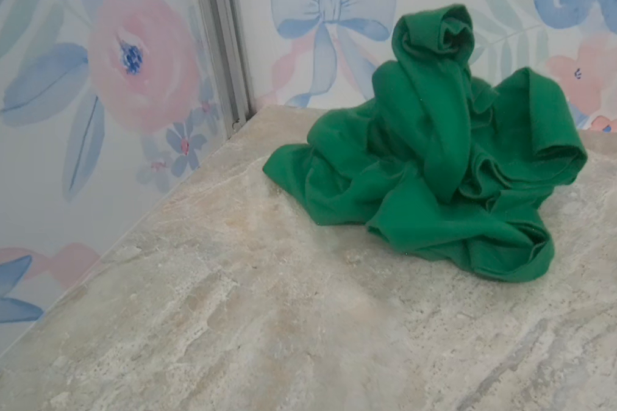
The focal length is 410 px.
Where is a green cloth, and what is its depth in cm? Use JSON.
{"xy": [439, 165], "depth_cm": 26.6}
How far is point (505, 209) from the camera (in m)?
0.27
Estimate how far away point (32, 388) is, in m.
0.22
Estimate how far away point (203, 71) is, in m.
0.47
